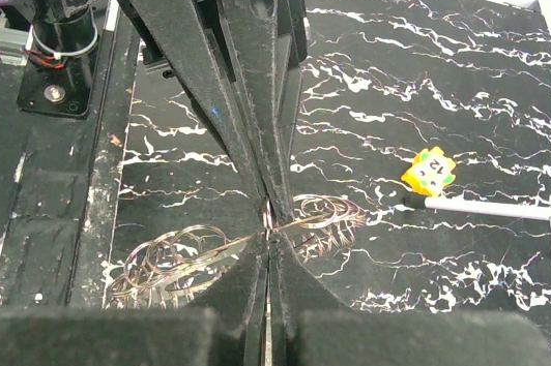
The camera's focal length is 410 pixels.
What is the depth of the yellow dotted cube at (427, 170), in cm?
52.3
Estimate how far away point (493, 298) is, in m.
0.500
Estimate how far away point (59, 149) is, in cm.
42.3
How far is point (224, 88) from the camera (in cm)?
14.1
